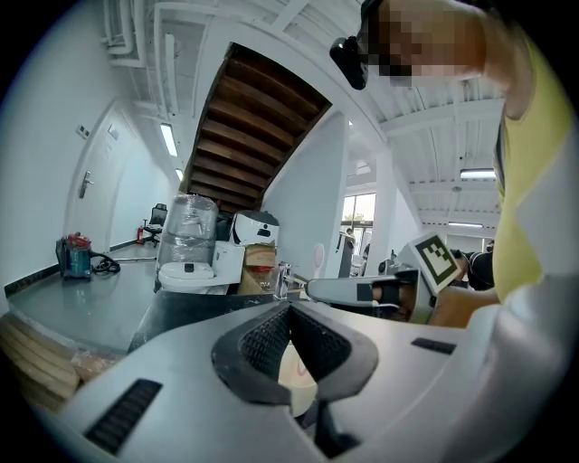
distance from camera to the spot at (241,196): 2.4 metres
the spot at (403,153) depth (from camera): 1.7 metres
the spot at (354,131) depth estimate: 2.4 metres
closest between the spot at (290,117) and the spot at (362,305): the spot at (362,305)
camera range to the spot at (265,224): 1.6 metres
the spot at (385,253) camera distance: 1.5 metres
